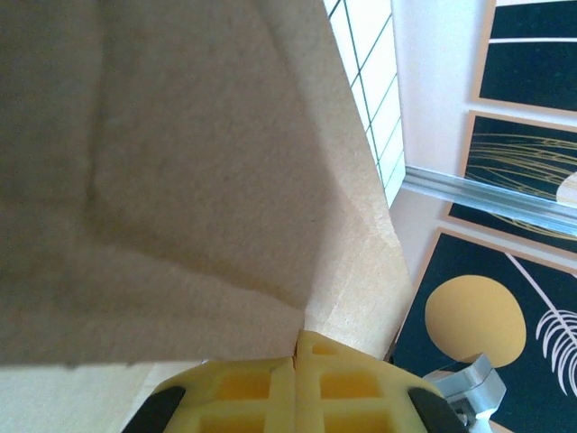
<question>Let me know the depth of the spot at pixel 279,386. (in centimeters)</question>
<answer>6.5</answer>
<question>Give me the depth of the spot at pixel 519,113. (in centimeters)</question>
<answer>54.5</answer>
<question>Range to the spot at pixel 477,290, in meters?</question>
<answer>0.712</answer>
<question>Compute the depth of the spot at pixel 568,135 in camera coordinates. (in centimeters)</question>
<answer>54.1</answer>
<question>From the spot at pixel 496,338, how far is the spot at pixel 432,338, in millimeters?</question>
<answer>114</answer>
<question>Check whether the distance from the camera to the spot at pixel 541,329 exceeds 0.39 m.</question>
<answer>yes</answer>
